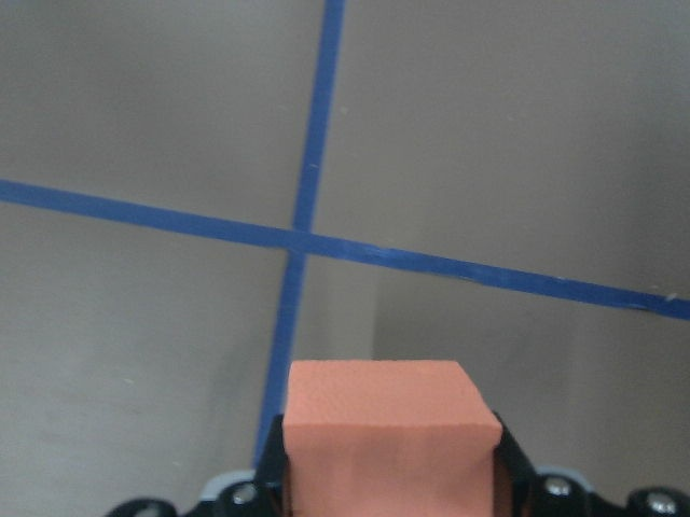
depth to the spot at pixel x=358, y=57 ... 24.5 cm
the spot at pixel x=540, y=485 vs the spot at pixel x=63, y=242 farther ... the spot at pixel x=63, y=242
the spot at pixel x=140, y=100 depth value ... 24.0 cm
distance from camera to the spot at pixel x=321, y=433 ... 12.9 cm
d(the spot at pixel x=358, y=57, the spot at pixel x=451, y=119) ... 5.4 cm
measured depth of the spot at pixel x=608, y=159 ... 24.7 cm
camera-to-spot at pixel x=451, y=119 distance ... 24.5 cm
